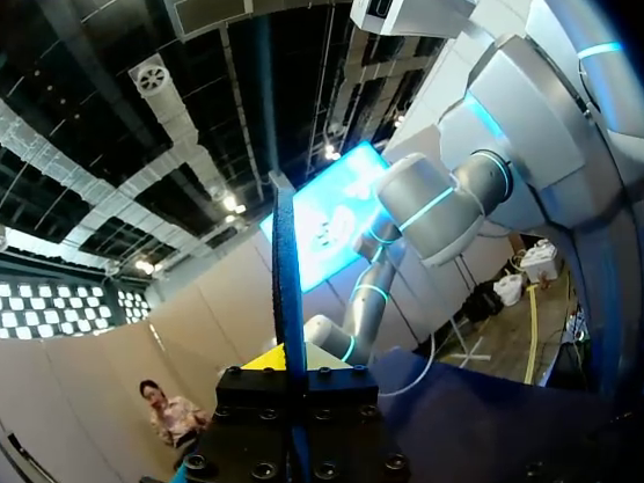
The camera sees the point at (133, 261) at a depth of six hundred thirty-one centimetres.
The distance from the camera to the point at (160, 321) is two hundred twenty-one centimetres.
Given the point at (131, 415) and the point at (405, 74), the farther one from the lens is the point at (405, 74).
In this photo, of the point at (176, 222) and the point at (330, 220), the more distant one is the point at (176, 222).
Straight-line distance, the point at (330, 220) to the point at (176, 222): six hundred twenty-five centimetres.
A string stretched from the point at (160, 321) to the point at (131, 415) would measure one hundred eighteen centimetres.
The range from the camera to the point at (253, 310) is two hundred twenty-two centimetres.
